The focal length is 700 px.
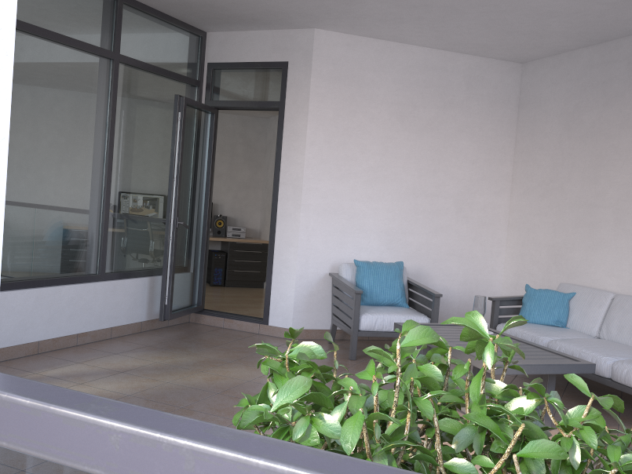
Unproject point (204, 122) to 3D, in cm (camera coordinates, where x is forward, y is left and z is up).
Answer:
(670, 107, 111)

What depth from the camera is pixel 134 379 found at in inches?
188

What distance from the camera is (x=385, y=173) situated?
22.1 feet

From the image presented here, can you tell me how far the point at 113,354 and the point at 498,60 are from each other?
4.70m

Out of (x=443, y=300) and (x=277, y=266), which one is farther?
(x=443, y=300)

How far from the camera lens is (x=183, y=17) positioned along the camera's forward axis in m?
6.38

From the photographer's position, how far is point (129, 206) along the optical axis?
20.1ft

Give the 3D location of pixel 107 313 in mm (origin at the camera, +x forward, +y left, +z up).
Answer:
(5906, 1769, -648)

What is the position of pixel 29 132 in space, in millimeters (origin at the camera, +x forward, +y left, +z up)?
(5057, 2084, 762)

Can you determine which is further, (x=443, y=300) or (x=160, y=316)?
(x=443, y=300)

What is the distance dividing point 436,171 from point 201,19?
268cm

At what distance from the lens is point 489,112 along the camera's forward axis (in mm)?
7098

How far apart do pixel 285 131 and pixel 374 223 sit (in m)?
1.23

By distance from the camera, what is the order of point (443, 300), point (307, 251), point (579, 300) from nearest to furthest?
1. point (579, 300)
2. point (307, 251)
3. point (443, 300)

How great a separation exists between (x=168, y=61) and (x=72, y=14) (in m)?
1.22

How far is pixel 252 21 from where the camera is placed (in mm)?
6329

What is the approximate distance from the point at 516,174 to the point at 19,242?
188 inches

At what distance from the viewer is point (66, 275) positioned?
552 cm

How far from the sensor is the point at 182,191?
6.38 metres

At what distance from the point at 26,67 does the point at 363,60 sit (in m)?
3.03

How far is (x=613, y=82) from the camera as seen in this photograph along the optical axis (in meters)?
5.97

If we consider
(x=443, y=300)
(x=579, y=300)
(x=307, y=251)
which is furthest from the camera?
(x=443, y=300)

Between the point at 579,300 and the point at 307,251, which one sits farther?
the point at 307,251
